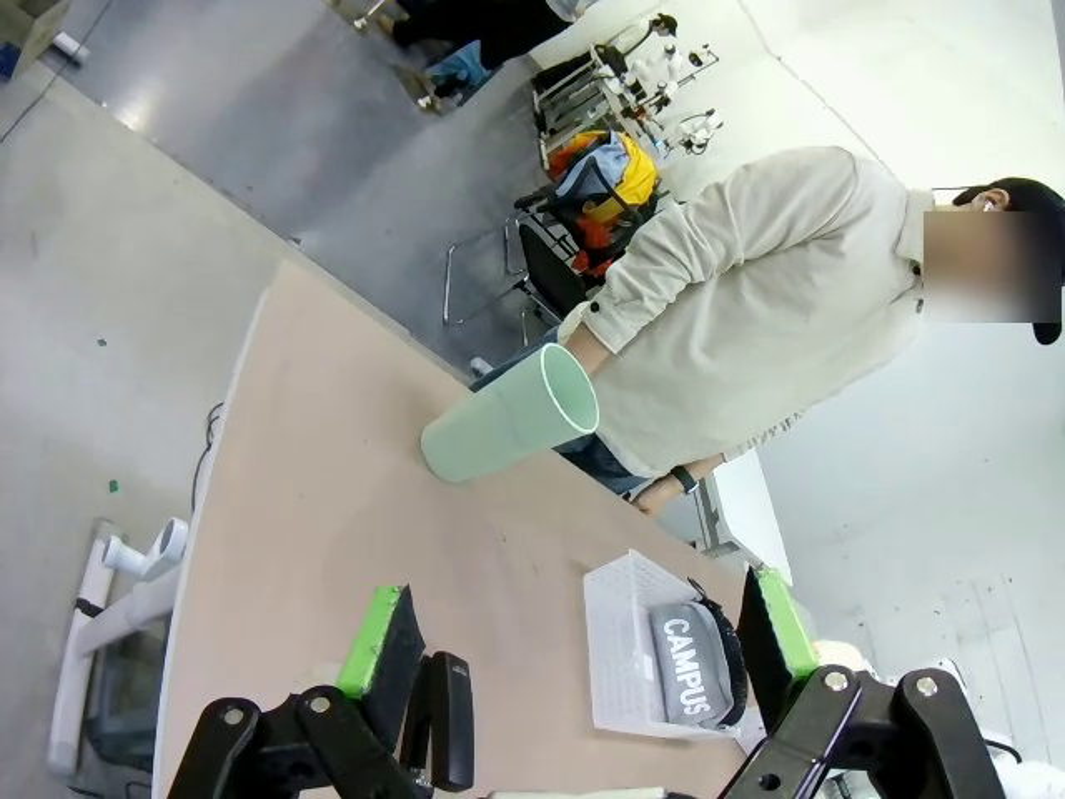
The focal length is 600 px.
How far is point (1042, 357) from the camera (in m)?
2.575
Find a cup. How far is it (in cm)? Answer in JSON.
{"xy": [508, 418], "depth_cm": 52.5}
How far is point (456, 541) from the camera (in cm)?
57.0
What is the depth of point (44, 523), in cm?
89.5
